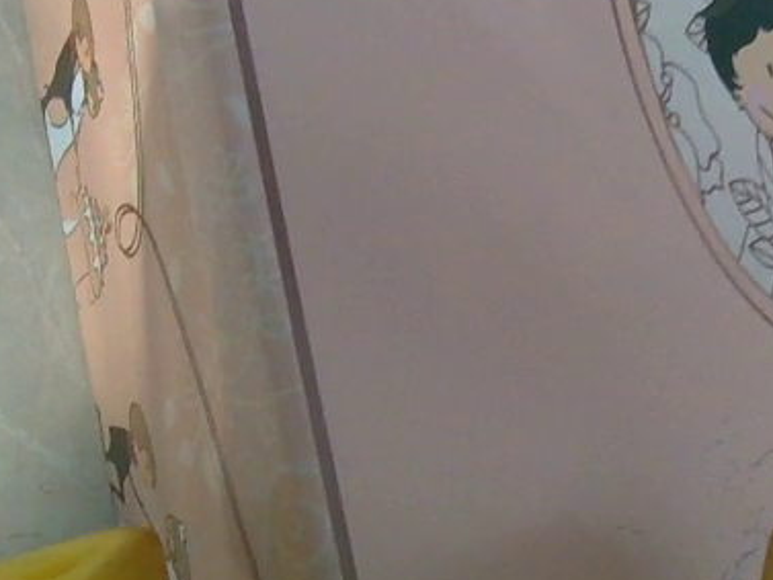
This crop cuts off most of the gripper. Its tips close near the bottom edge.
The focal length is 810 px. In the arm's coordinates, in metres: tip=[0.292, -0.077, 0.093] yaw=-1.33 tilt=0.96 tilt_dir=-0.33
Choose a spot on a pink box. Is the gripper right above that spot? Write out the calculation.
Pink box: at (491, 283)
Going straight down, the gripper lands at: (464, 571)
Gap right in the picture ≈ -0.004 m
Gap up in the picture ≈ 0.031 m
Picture right, in the arm's axes = (cos(yaw), sin(yaw)) = (cos(-1.33), sin(-1.33)) = (0.238, -0.971)
Picture up, in the arm's axes = (-sin(yaw), cos(yaw)) = (0.971, 0.238)
Move = gap right × picture right + gap up × picture up = -0.004 × (0.238, -0.971) + 0.031 × (0.971, 0.238) = (0.029, 0.011) m
Goal = tip + move = (0.292, -0.077) + (0.029, 0.011) = (0.321, -0.066) m
Distance to move = √(0.029² + 0.011²) = 0.031 m
Lined up (within 0.02 m)? 0.031 ≥ 0.02, so no
